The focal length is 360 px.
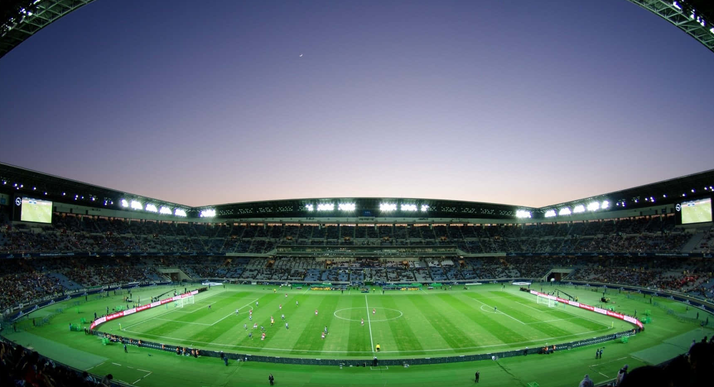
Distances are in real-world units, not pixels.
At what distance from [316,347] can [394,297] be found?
29.3 meters

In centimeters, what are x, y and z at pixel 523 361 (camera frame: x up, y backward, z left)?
(-1409, -2975, -1400)

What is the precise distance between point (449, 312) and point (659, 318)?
2389cm

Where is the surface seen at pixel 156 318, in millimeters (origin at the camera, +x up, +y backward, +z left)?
(-15474, -44947, 24716)

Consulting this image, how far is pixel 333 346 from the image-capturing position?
113 ft

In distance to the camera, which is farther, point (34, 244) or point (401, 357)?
point (34, 244)

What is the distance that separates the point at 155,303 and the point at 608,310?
60.4 meters

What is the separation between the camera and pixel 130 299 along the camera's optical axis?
54863mm

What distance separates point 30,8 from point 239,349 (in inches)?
1133

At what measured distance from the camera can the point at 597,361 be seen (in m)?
28.9

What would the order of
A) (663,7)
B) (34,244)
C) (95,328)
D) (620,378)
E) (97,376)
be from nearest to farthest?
(620,378), (663,7), (97,376), (95,328), (34,244)

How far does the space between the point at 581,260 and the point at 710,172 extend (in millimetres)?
31477

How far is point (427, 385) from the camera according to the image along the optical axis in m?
25.5

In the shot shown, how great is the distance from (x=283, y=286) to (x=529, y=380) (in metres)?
56.4

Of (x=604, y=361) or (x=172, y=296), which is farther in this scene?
(x=172, y=296)

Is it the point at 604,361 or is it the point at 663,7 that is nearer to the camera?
the point at 663,7

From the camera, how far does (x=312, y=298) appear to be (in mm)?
61149

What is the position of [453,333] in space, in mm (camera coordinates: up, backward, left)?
(-14976, -38092, -10349)

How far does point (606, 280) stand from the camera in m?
64.0

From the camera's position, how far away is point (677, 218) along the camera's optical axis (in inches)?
2516

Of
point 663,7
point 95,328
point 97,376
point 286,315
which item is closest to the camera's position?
point 663,7

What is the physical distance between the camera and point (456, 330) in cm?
3914

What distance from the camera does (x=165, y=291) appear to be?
64706 millimetres
